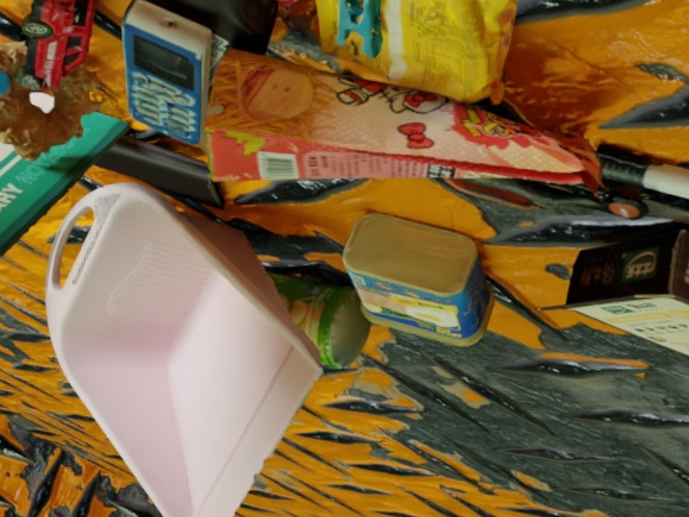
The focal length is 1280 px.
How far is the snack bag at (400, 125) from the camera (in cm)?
69.0
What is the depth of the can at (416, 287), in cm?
95.4
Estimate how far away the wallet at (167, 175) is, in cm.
101.7
